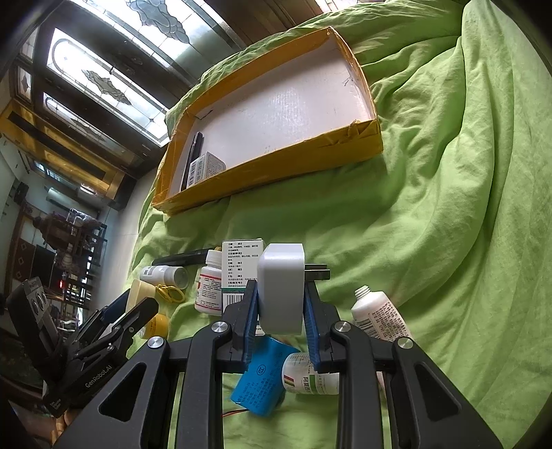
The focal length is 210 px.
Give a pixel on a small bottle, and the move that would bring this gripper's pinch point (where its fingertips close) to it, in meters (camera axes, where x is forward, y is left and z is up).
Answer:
(311,376), offset (-0.018, -0.020, -0.054)

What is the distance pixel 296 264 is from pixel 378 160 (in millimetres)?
120

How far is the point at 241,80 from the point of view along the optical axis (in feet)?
0.952

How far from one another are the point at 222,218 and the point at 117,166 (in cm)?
270.2

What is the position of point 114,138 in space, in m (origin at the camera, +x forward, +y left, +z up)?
(1.459, 1.588, 0.926)

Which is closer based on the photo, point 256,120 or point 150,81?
point 256,120

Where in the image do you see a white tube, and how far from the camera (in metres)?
(380, 314), 0.108 metres

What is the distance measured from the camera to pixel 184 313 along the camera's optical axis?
0.214 m

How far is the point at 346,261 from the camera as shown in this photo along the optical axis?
0.142 metres

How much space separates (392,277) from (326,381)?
0.251ft

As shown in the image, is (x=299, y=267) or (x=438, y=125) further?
(x=438, y=125)

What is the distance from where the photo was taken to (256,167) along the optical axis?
179 mm

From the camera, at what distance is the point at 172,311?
23.2cm

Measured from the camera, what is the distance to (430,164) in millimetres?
136

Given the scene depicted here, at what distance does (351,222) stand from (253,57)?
0.328 m

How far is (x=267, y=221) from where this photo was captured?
19.3cm

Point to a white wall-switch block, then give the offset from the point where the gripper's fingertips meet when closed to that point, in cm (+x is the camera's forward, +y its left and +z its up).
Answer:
[281,287], offset (-2.8, -0.1, 1.0)

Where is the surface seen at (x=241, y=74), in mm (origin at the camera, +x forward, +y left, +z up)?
(278, 60, 264)

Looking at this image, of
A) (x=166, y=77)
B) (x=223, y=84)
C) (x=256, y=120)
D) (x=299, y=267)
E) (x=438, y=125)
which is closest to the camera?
(x=299, y=267)

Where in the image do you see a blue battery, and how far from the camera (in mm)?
(262, 376), 135 mm

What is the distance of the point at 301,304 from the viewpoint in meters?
0.102
